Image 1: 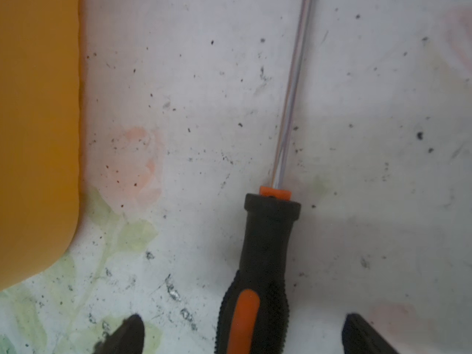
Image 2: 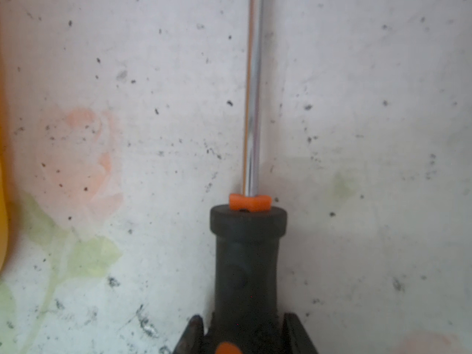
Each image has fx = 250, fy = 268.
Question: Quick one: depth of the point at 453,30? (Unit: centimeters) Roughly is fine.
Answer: 8 cm

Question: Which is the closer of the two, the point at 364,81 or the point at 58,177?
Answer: the point at 364,81

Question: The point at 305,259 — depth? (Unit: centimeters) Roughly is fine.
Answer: 9 cm

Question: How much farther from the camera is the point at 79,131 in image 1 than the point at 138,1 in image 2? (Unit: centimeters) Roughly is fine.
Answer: 5 cm

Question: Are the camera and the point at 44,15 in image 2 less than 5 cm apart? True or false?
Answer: false

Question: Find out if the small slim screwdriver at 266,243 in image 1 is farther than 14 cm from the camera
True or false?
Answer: false

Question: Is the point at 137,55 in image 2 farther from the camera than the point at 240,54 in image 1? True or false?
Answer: false

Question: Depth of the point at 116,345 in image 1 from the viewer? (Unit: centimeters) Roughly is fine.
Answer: 8 cm

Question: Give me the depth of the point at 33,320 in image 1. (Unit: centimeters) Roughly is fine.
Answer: 17 cm

